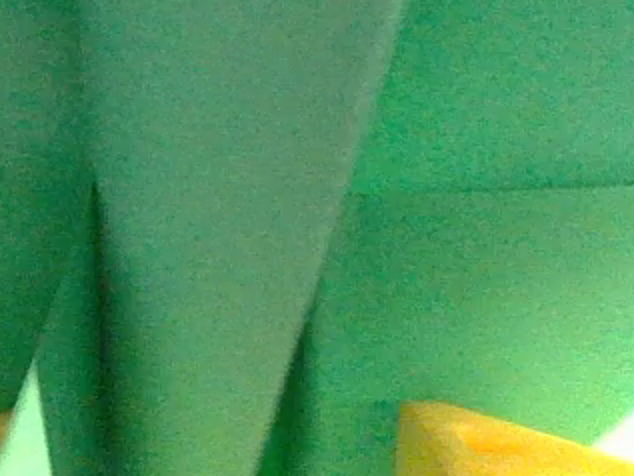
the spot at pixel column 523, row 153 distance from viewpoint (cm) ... 9
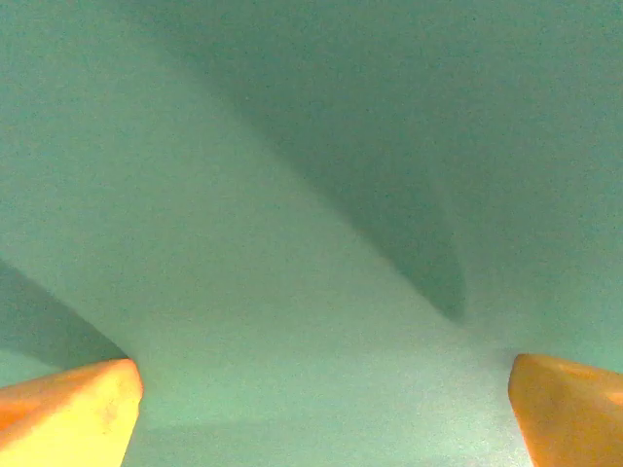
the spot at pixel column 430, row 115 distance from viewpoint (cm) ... 7
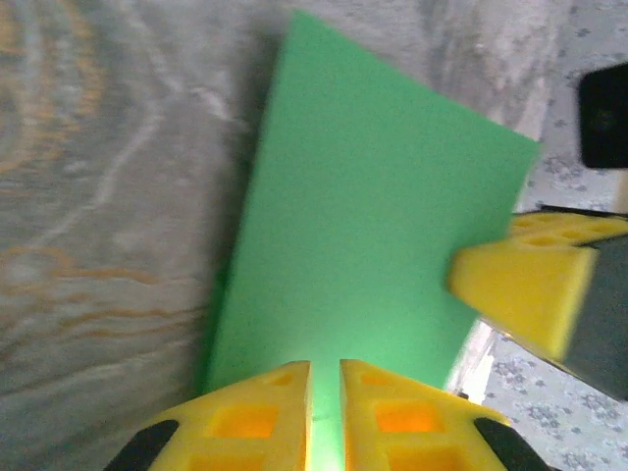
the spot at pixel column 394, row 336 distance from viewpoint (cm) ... 13
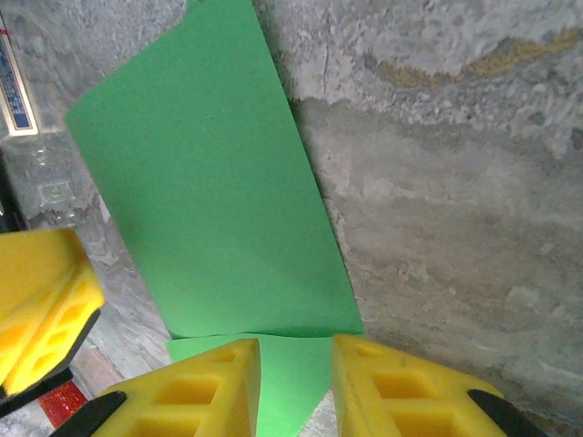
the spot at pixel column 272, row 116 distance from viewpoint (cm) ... 10
